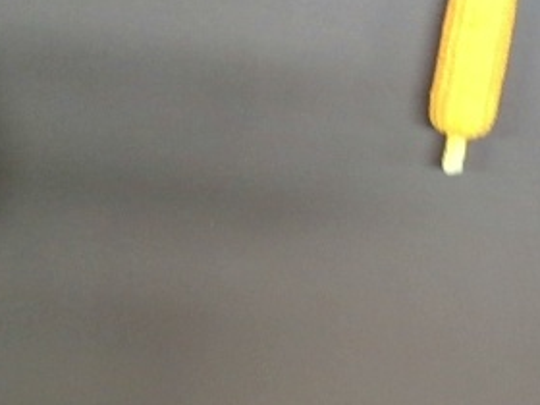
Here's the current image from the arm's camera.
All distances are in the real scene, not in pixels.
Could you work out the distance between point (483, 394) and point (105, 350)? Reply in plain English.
roughly 325 mm
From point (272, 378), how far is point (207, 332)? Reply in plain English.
69 mm
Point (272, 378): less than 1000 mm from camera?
Yes
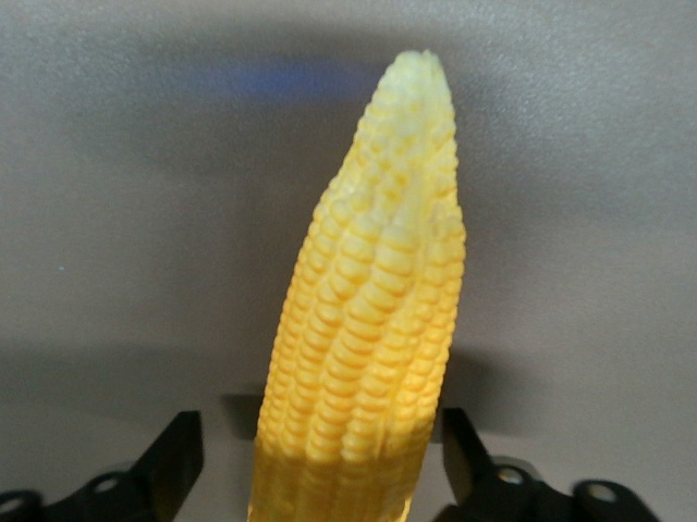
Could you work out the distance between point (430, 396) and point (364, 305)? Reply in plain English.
roughly 32 mm
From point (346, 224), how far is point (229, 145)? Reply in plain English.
45 mm
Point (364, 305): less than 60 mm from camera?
No
